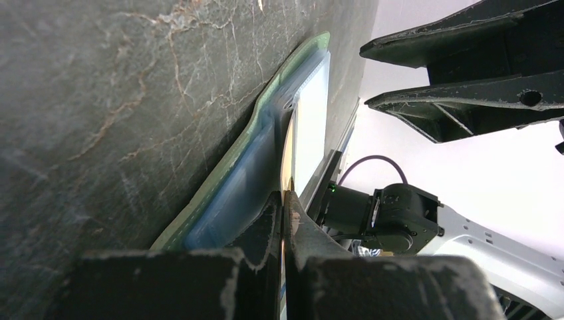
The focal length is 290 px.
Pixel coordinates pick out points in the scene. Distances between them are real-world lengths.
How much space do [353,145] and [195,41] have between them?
65.0 centimetres

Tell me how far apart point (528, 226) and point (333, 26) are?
0.700 meters

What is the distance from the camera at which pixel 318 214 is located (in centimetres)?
38.8

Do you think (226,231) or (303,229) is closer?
(303,229)

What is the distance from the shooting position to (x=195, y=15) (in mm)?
77

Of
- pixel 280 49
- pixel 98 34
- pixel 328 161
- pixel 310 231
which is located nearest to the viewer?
pixel 98 34

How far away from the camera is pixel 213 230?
0.102 metres

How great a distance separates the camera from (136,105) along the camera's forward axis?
0.067 m

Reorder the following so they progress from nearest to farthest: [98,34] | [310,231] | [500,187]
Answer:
[98,34] < [310,231] < [500,187]

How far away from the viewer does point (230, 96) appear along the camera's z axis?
0.349ft

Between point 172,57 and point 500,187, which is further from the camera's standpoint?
point 500,187

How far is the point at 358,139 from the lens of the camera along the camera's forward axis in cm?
68.8

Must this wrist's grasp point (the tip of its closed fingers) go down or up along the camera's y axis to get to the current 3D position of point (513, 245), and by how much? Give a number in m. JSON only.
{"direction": "down", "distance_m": 0.086}

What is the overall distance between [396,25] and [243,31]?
52.0 cm

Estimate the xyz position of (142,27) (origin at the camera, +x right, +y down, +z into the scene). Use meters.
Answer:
(-0.032, -0.029, 0.063)

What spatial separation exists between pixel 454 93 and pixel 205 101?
0.450 ft

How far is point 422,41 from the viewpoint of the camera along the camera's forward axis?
170 millimetres

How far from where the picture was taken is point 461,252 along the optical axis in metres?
0.346

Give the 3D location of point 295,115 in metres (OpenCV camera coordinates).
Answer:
(0.005, -0.024, 0.149)

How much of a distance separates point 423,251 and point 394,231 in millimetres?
47

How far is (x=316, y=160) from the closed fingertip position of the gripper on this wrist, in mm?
73

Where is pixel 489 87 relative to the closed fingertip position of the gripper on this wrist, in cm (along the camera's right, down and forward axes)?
(11.3, -5.9, 0.6)

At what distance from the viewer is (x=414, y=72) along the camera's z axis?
561 millimetres

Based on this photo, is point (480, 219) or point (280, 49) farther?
point (480, 219)

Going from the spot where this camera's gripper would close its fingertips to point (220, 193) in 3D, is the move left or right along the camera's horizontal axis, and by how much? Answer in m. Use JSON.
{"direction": "left", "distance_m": 0.022}

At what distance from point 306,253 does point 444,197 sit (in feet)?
2.336

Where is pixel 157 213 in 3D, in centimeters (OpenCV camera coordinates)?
(-3.8, 1.6, 8.5)
